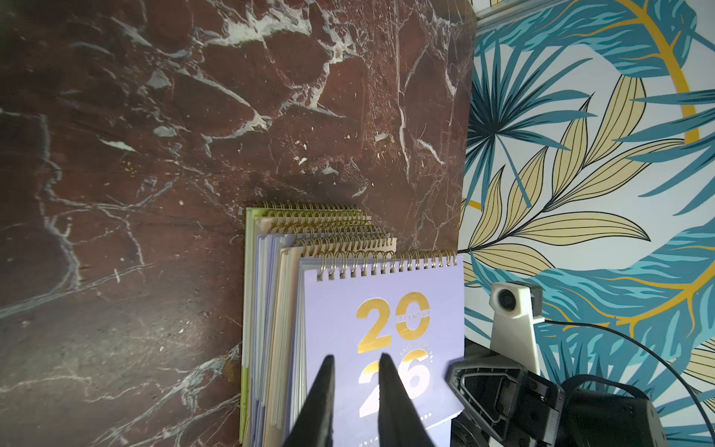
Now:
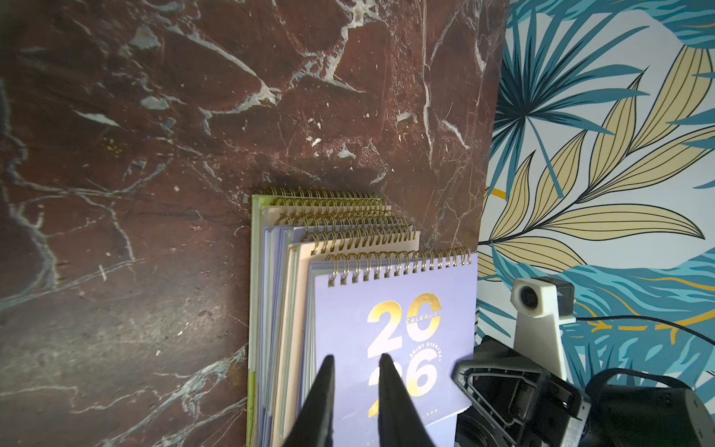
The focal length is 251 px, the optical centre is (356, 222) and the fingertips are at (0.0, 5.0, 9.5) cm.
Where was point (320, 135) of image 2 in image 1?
[306, 155]
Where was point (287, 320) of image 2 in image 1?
[279, 318]
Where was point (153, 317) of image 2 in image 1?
[158, 315]
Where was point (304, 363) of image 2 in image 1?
[294, 357]
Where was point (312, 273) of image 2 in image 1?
[301, 267]
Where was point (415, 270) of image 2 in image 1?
[401, 269]
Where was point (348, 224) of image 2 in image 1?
[331, 232]
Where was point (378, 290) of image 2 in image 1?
[365, 286]
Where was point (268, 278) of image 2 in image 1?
[261, 280]
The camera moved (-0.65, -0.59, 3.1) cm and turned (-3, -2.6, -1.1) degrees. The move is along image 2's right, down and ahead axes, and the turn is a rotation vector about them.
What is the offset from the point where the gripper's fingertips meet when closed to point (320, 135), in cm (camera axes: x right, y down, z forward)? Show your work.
Match in image 1: (306, 155)
Lens distortion: small
Without the rotation = (306, 155) rotated by (3, 2.6, 1.1) degrees = (318, 140)
Disparity in y = 140 - 135 = 5 px, too small to triangulate
Depth ≈ 23.7 cm
Right of the camera ≈ -3.5 cm
Down from the camera ≈ -7.7 cm
Offset = (right, down, depth) - fingertips = (-3.5, -7.7, 23.7) - (0.0, 5.0, 9.5) = (-3.5, -12.7, 14.2) cm
If I closed now, would that point be between the fingertips? no
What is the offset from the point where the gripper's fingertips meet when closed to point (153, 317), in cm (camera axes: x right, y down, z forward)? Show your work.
Match in image 1: (158, 315)
Lens distortion: small
Without the rotation = (158, 315) rotated by (3, 2.6, 1.1) degrees = (177, 294)
Disparity in x = 177 - 153 = 24 px
Pixels from centre = 177 - 356 = -179 px
Depth = (focal length * move right - pixels from centre * move ahead) / disparity = (251 * (-0.65) - (-179) * 3.1) / 24 = (-163.15 - (-554.9)) / 24 = 391.75 / 24 = 16.3 cm
Right of the camera ≈ -13.3 cm
Down from the camera ≈ 5.8 cm
Offset = (right, down, depth) - fingertips = (-13.3, 5.8, 16.3) - (0.0, 5.0, 9.5) = (-13.3, 0.8, 6.8) cm
If I closed now, would that point be between the fingertips? no
